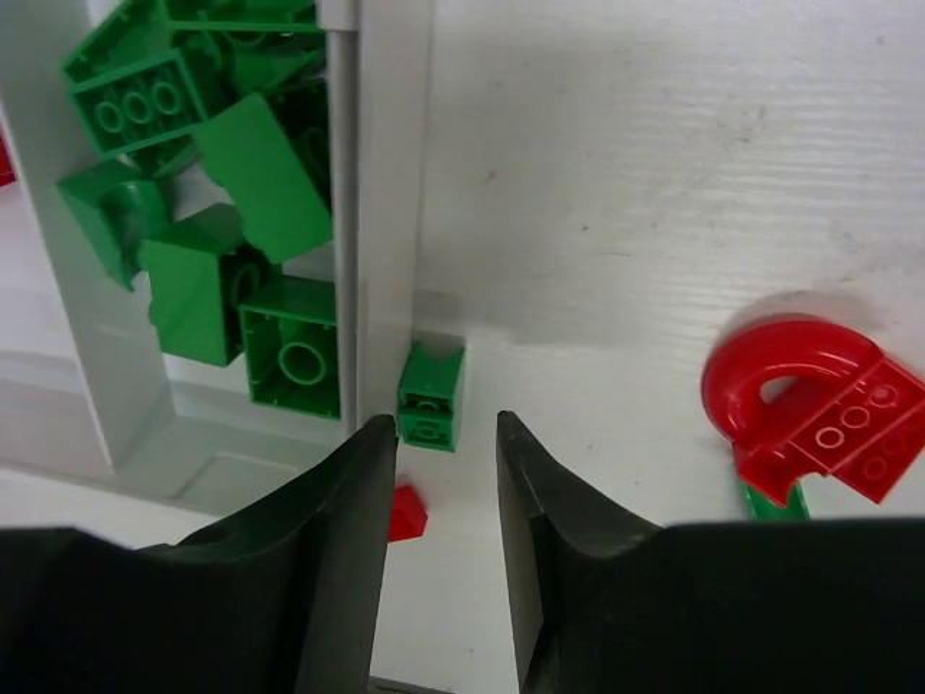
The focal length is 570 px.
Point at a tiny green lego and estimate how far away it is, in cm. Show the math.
Pixel: (291, 317)
Endpoints: (286, 276), (292, 409)
Apparent size = sqrt((292 - 286)^2 + (409 - 276)^2) = 133 px
Physical size ≈ 3.6 cm
Depth = focal length * physical size / apparent size = 570 * 3.6 / 133 = 15.4 cm
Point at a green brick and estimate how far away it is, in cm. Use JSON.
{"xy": [149, 101], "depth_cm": 12.6}
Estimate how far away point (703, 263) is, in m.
0.150
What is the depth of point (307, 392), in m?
0.158
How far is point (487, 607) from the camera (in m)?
0.232
